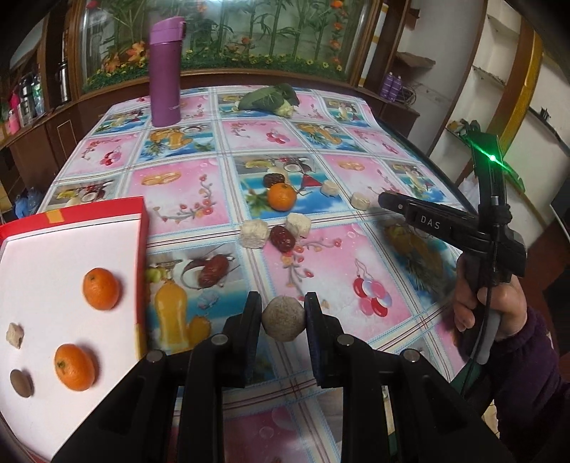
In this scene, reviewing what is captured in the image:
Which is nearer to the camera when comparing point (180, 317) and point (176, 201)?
point (180, 317)

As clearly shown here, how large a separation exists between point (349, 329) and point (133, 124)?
1.719ft

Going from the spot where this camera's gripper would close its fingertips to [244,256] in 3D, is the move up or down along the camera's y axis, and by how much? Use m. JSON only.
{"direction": "up", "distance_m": 0.021}

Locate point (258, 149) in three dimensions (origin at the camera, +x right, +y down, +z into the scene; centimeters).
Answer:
(-3.7, -14.1, 31.7)

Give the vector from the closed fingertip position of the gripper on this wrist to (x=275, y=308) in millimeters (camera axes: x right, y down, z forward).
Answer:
(-3, -2, -27)

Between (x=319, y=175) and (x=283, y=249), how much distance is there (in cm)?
15.1

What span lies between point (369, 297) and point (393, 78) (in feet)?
5.33

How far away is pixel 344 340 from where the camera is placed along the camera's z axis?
77mm

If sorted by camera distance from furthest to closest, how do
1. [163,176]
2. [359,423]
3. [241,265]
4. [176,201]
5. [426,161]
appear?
[426,161] > [163,176] > [176,201] > [241,265] > [359,423]

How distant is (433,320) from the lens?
0.592ft

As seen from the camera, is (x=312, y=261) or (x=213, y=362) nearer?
(x=213, y=362)

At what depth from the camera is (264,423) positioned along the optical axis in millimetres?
110

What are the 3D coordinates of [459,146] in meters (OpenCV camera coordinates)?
(1.149, -0.619, 0.984)

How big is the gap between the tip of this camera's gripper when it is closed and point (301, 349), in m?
0.05

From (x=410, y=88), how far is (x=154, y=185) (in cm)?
190.7

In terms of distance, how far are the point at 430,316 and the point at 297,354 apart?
149 millimetres

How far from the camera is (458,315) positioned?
0.15 meters

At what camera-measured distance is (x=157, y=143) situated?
297mm

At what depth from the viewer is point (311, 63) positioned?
1062mm

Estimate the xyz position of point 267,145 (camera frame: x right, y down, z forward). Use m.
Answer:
(-0.024, -0.154, 0.331)

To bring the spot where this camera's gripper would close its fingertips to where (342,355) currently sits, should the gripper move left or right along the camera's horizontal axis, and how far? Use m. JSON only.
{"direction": "right", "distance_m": 0.023}

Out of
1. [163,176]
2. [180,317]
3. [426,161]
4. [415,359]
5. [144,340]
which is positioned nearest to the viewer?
[415,359]

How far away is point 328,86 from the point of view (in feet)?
3.70

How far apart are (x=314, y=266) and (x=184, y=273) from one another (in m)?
0.12

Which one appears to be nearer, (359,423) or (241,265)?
(359,423)

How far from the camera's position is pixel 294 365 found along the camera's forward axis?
14.2 centimetres

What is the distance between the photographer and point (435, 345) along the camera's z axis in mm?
162
